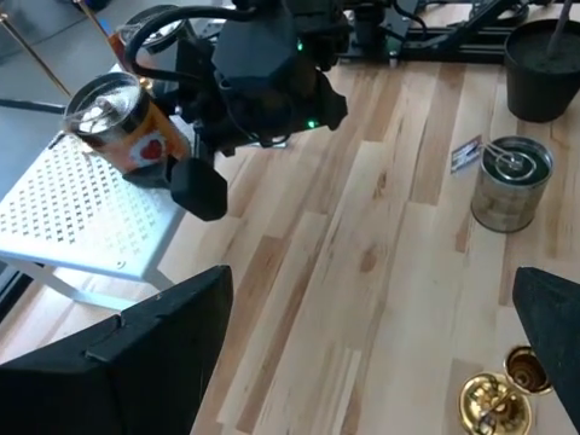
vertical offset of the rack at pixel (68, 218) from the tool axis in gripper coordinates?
Down by 8.1 cm

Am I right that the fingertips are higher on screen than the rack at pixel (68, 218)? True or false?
False

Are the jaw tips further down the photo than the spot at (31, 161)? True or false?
True

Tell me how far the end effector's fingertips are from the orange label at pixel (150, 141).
32.9 cm

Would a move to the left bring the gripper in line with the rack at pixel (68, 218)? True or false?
True

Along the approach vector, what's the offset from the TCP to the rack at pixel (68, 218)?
28.6 cm

